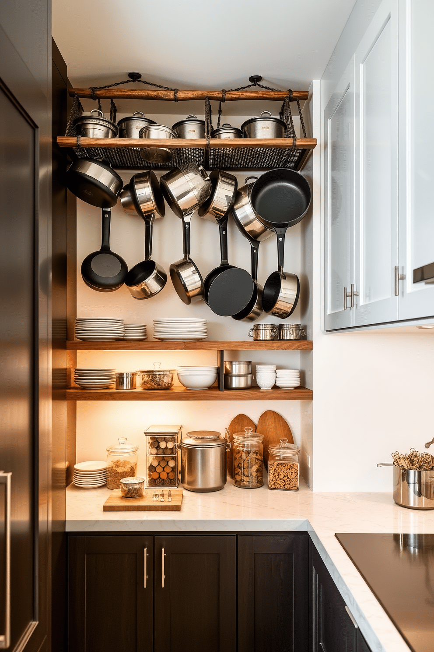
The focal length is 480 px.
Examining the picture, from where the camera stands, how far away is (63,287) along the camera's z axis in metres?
2.14

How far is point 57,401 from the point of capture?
6.35ft

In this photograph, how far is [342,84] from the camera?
1842 millimetres

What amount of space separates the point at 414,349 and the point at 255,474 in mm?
889

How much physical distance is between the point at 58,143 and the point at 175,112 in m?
0.70

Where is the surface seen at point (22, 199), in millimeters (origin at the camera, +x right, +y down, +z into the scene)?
(-488, -318, 1216)

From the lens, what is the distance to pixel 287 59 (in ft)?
6.72

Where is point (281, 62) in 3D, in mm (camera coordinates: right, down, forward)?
(278, -1124, 2072)

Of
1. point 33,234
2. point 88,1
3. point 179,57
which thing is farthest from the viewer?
point 179,57

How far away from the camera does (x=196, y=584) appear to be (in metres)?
1.81

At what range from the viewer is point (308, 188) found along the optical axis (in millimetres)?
2129

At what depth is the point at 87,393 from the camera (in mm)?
2135

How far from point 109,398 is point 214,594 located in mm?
892

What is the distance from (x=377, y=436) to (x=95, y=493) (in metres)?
1.27

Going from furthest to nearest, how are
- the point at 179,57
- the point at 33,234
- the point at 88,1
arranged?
the point at 179,57
the point at 88,1
the point at 33,234

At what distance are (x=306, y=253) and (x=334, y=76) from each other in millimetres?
759

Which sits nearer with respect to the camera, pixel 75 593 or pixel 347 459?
pixel 75 593

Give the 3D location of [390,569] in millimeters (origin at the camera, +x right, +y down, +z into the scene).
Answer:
(491, 687, 1370)

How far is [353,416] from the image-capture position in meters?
2.14

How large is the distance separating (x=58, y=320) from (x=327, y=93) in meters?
1.51

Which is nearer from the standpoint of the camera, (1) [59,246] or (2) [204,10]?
(2) [204,10]

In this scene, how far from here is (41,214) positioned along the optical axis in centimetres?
135

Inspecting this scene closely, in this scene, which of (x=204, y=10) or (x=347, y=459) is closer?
(x=204, y=10)
